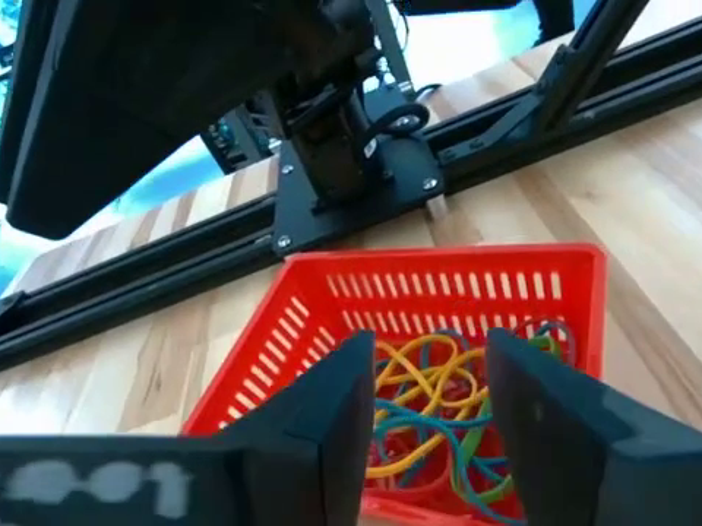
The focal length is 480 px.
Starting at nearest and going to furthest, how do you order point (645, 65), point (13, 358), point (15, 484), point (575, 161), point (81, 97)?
point (15, 484)
point (81, 97)
point (575, 161)
point (645, 65)
point (13, 358)

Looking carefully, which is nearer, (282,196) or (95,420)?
(95,420)

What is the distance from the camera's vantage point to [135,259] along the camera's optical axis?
0.417 m

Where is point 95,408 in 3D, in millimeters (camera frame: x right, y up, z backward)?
(-167, -96, -323)

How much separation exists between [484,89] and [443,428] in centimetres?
33.8

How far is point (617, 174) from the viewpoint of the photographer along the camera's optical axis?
0.274 metres

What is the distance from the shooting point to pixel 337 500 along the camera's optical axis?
0.065 metres

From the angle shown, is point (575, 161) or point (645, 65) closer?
point (575, 161)

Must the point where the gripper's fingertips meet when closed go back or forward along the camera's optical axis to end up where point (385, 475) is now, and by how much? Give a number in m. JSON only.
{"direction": "forward", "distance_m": 0.081}

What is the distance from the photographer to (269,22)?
11.2 centimetres

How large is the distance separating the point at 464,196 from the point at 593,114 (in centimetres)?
9.9

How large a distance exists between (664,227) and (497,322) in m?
0.108

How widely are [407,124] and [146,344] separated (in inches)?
9.85

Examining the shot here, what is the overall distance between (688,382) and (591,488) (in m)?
0.154

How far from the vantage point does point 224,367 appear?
8.38 inches

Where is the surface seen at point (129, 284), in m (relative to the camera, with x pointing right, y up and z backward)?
(-0.176, -0.017, -0.394)

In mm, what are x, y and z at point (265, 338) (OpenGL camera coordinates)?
(-40, -36, -230)

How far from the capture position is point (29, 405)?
0.357m

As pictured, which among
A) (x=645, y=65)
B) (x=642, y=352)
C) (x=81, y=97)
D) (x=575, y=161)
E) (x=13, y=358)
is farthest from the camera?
(x=13, y=358)

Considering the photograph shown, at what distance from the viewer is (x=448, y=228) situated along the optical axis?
30.5 centimetres

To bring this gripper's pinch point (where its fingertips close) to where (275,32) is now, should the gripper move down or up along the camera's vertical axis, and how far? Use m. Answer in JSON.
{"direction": "up", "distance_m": 0.075}

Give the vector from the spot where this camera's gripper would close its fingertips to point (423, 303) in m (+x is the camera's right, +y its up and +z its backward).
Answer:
(0.016, 0.001, -0.119)

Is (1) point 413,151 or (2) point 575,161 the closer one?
(2) point 575,161

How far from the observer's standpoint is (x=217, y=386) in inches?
8.14

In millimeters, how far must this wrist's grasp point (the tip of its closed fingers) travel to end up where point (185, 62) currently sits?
86

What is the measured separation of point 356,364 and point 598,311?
10.2 cm

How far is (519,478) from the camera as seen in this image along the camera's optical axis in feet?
0.274
